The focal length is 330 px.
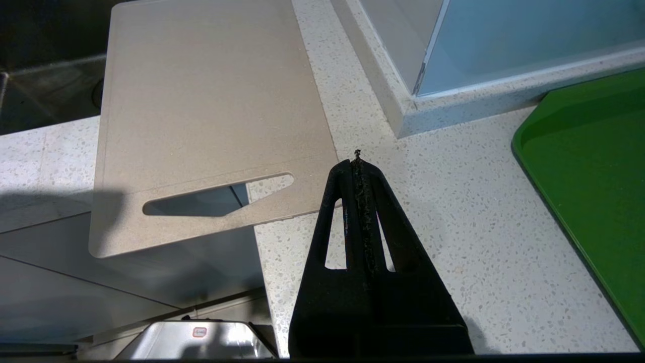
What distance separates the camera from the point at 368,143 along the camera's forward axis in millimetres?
344

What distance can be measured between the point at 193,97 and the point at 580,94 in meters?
0.42

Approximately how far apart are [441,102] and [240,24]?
0.916 feet

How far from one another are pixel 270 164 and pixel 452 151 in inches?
7.39

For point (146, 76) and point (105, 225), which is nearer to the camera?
point (105, 225)

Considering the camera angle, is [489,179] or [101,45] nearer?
[489,179]

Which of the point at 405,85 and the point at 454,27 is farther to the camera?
the point at 405,85

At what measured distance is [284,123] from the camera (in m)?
0.35

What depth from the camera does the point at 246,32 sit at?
41.7cm

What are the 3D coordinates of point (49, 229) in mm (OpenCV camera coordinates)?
(-310, 52, 362)

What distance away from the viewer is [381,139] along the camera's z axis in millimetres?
347

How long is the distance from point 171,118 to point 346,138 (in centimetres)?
19.3

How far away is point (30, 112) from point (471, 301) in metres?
0.88

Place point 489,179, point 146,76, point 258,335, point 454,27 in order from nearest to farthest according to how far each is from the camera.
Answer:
point 454,27, point 489,179, point 146,76, point 258,335

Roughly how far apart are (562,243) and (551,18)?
19.7cm

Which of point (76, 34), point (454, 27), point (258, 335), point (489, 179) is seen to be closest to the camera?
point (454, 27)

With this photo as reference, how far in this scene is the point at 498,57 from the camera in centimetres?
30.6

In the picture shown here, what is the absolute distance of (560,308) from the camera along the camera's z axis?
256 mm

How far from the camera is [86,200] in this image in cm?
32.7

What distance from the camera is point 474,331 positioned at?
251mm

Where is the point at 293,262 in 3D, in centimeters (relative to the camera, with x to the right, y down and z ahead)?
(-2.8, 7.1, 28.9)

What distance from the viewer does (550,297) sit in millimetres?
261

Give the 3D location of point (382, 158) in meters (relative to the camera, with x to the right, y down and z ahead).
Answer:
(0.060, -0.026, 0.335)
